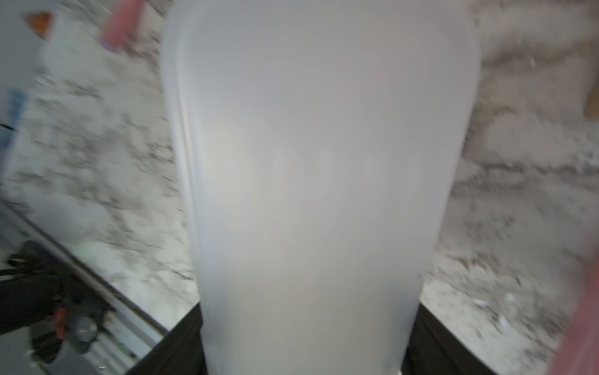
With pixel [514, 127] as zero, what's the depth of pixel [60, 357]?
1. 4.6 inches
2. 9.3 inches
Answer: 1
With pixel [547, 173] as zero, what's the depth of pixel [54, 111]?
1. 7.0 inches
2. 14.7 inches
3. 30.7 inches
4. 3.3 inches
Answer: 1
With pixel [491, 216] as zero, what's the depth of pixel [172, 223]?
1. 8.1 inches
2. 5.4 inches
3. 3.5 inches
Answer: 3
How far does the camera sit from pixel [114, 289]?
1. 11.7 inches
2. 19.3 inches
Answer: 1
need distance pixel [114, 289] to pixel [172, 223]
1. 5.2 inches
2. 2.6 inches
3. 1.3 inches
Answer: 1
